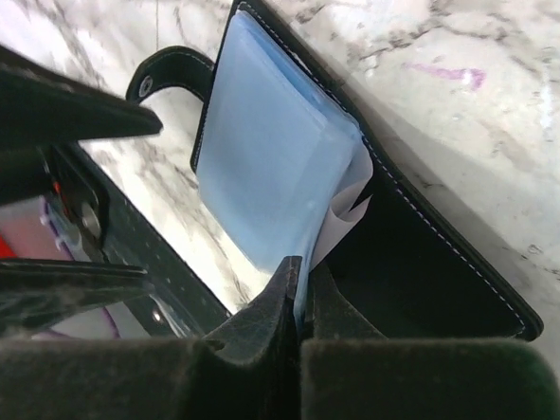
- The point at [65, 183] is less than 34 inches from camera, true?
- Yep
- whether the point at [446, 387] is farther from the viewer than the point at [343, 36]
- Nope
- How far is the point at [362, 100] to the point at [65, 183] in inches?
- 12.7 inches
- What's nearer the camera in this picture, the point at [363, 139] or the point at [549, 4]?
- The point at [549, 4]
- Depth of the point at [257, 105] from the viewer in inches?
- 6.1 inches
